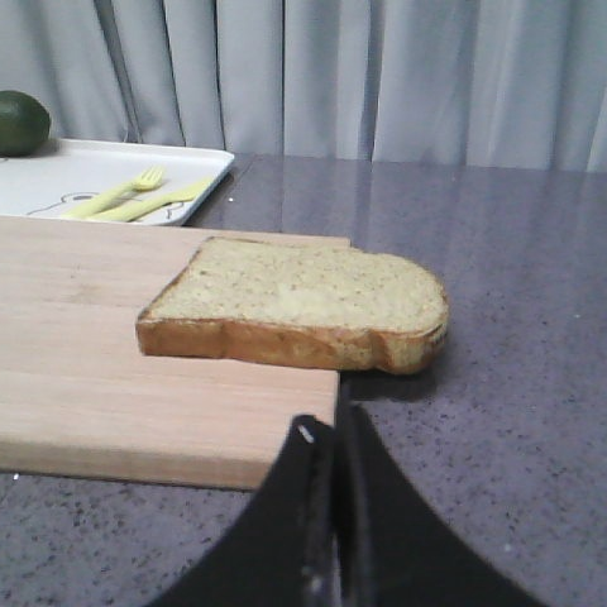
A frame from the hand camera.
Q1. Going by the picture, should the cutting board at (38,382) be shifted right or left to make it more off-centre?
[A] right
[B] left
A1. B

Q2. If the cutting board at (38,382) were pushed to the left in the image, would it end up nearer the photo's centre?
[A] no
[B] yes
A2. A

